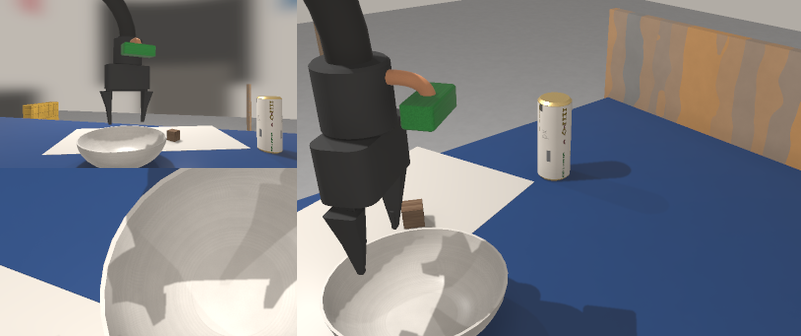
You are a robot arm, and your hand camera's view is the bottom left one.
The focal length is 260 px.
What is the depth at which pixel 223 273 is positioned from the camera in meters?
0.21

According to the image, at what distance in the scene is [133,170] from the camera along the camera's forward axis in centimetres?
23.8

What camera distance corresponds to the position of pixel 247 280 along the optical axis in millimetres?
208

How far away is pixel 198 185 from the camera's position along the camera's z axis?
0.19m

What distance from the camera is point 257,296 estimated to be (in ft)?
0.67

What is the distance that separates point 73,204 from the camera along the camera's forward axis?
0.809 ft
